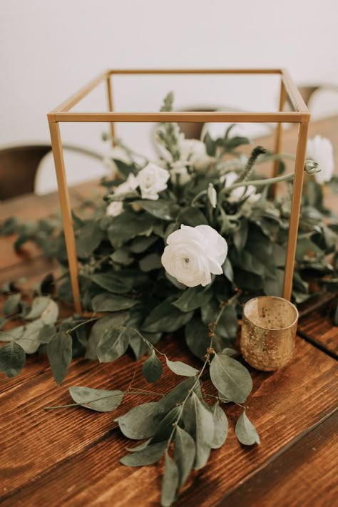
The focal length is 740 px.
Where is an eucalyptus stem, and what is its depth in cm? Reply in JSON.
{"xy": [203, 366], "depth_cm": 78.5}
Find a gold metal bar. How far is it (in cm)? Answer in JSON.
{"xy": [187, 118], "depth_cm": 75.5}
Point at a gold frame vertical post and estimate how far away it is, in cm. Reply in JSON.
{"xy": [65, 212], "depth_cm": 83.2}
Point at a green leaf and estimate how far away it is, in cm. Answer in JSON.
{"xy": [199, 428], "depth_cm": 71.0}
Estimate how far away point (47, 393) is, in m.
0.798
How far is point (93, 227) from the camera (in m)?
0.921
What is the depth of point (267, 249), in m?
0.876
